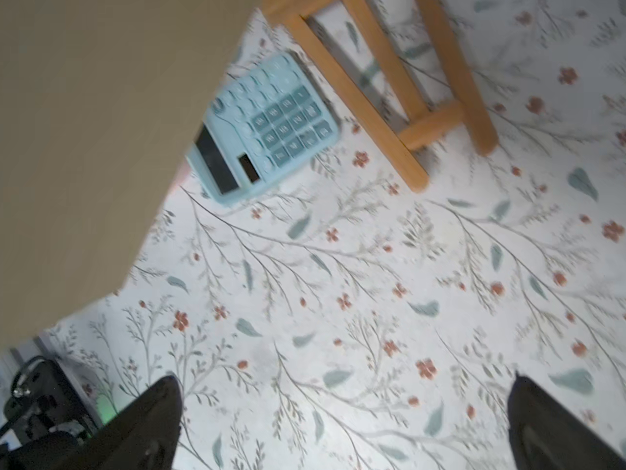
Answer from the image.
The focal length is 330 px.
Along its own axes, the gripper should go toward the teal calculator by 3.4 inches to the left and 0.3 inches up.
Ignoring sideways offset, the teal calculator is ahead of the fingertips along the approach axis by 11.2 inches.
